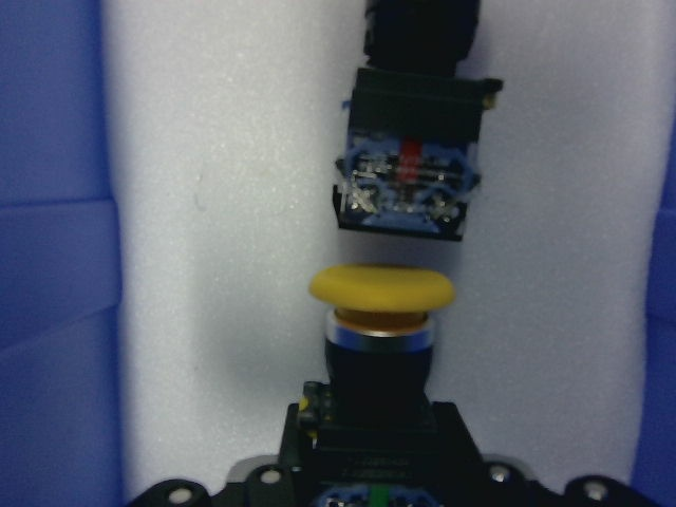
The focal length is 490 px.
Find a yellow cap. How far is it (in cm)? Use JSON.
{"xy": [362, 287], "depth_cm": 13.6}
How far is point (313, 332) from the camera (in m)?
0.170
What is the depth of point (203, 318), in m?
0.170
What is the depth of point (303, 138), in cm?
16.1
